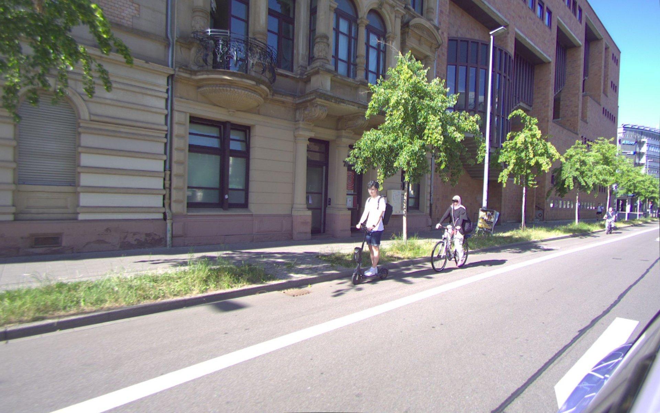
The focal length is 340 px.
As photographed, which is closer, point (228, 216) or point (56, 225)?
point (56, 225)

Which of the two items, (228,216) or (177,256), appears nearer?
(177,256)

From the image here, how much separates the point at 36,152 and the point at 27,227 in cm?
164

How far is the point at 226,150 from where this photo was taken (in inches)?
397

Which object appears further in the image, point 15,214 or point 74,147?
point 74,147

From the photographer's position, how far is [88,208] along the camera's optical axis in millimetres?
7916

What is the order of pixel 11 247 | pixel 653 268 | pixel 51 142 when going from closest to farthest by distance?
1. pixel 11 247
2. pixel 51 142
3. pixel 653 268

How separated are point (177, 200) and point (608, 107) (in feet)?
162

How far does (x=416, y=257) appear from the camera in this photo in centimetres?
928

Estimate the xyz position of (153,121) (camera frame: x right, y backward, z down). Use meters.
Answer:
(-4.44, -8.81, -2.01)

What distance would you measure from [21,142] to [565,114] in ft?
136

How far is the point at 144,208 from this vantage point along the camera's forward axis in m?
8.69

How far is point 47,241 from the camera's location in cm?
755

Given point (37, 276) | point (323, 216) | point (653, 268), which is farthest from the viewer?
point (323, 216)

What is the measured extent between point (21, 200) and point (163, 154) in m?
3.02

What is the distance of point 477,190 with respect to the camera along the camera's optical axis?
2224cm

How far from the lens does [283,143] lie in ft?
36.4

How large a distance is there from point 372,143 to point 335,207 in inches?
137

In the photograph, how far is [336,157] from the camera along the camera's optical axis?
41.8ft

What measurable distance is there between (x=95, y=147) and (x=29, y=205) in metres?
1.78

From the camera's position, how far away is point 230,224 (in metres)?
10.0

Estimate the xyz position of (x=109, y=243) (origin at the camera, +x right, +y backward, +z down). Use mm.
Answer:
(-5150, -8127, 930)

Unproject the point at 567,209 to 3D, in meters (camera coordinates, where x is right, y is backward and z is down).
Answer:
(22.07, -31.13, 0.59)
